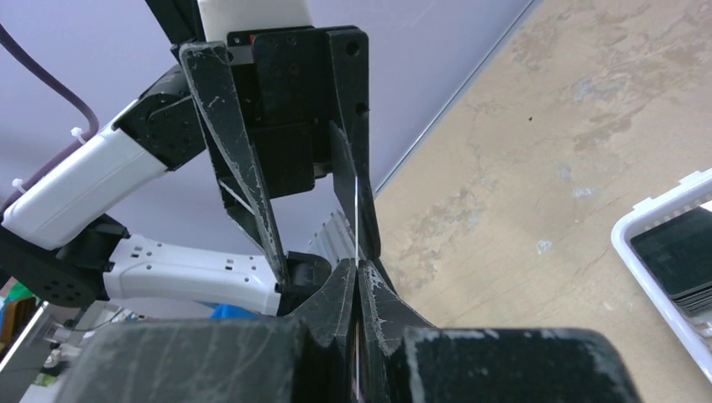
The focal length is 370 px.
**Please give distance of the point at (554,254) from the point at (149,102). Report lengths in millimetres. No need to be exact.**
391 millimetres

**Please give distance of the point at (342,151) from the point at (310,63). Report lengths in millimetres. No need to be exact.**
52 millimetres

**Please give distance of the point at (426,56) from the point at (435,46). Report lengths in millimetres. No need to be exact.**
24 millimetres

